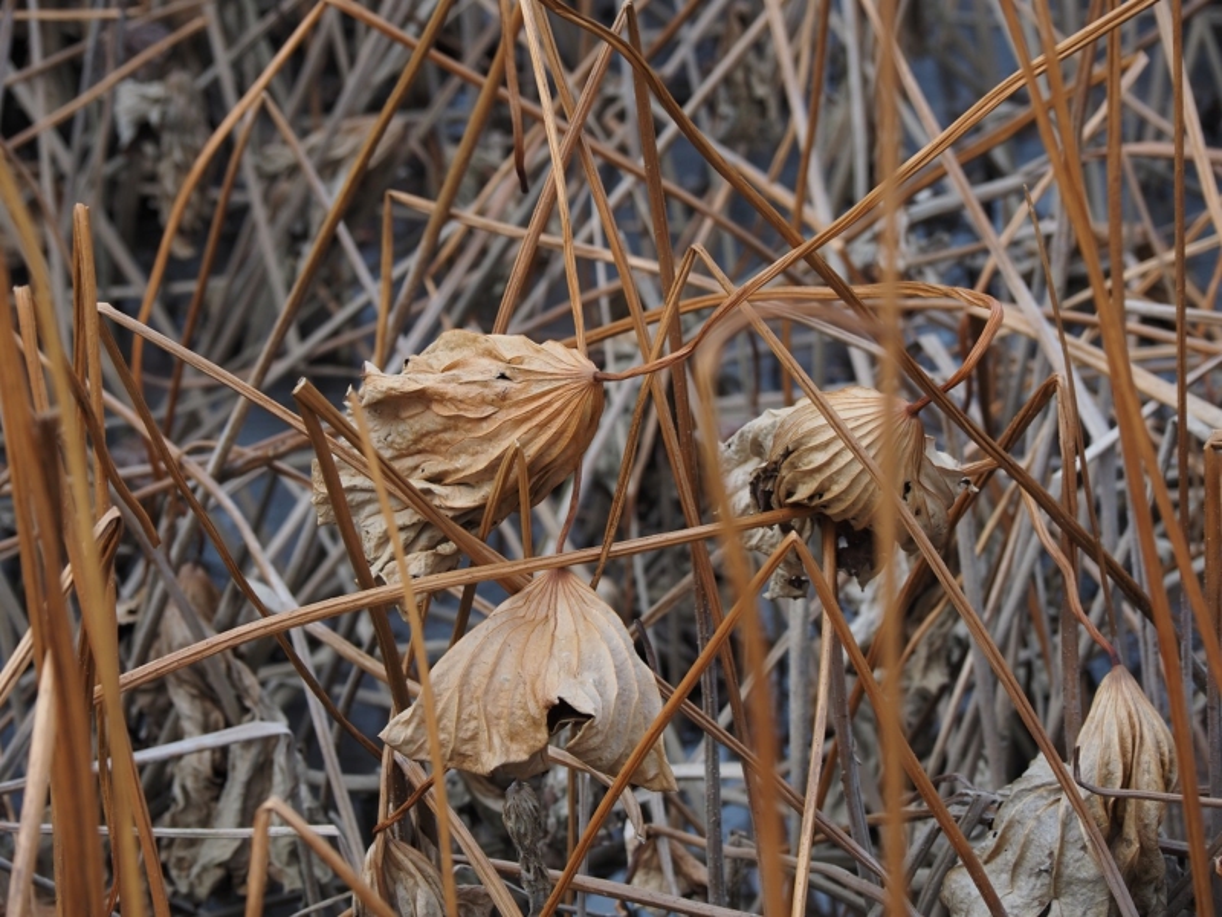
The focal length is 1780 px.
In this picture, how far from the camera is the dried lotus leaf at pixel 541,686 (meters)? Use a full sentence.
Looking through the camera, the dried lotus leaf at pixel 541,686 is about 1.075 meters away.
